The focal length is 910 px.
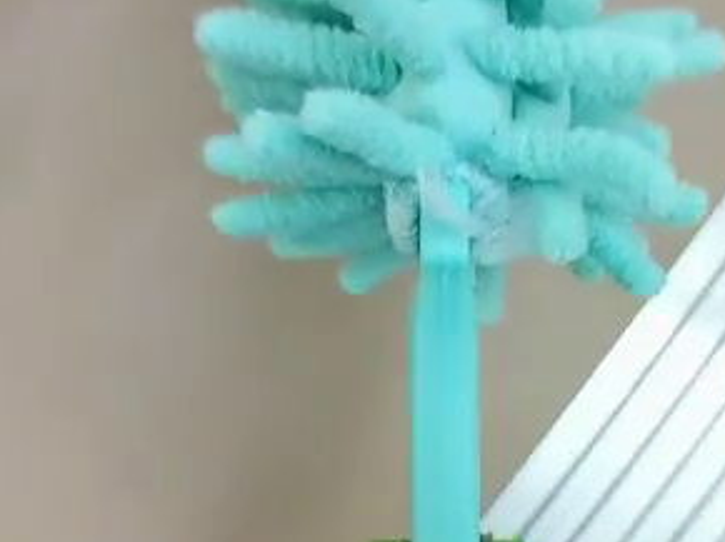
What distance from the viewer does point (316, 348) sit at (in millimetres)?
395

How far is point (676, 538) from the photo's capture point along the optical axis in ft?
1.816

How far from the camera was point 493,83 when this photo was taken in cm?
10.9

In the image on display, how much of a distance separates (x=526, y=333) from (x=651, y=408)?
0.195m

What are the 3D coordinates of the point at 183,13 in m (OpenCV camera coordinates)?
(-0.080, -0.116, 0.391)

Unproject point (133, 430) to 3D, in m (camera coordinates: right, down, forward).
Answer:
(-0.101, 0.069, 0.387)

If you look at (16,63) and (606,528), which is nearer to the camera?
(16,63)

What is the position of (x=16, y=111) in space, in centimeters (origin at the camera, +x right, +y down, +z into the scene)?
(-15.4, -7.3, 38.3)

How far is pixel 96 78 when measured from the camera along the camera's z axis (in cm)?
38.7

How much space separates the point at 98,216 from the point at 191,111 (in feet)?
0.200

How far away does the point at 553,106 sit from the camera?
0.113 meters

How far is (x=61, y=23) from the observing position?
0.385 metres

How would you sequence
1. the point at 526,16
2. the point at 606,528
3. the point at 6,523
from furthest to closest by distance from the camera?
1. the point at 606,528
2. the point at 6,523
3. the point at 526,16

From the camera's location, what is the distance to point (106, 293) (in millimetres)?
386

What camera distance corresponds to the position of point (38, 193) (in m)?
0.384

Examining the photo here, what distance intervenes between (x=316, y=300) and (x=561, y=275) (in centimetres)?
11.1

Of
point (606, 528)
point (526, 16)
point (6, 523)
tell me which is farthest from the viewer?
point (606, 528)

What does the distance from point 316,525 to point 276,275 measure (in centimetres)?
11.3

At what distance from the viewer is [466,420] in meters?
0.124

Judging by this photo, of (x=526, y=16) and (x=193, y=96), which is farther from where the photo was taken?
(x=193, y=96)

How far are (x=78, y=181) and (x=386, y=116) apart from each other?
308 mm

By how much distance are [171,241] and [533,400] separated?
17.7 centimetres

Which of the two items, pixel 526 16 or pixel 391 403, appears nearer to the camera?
pixel 526 16
